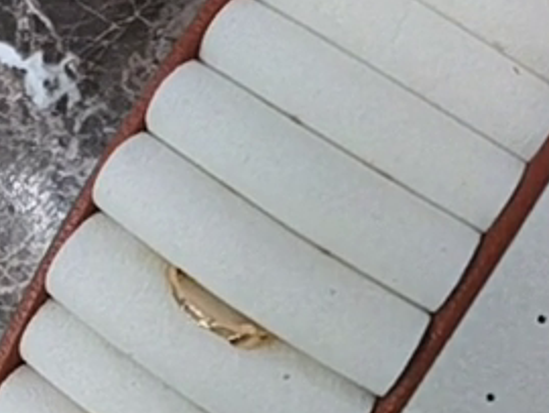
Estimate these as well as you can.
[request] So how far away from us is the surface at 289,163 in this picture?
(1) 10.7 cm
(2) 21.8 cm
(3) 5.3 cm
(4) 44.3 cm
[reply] 1
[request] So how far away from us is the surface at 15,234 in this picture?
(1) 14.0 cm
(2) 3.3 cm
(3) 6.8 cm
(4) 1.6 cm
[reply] 1
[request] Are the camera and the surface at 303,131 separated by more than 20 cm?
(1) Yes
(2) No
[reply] 2
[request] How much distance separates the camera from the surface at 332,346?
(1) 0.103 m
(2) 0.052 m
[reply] 1
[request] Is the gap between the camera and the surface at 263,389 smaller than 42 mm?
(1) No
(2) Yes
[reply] 1
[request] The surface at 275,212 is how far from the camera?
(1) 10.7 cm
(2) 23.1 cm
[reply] 1
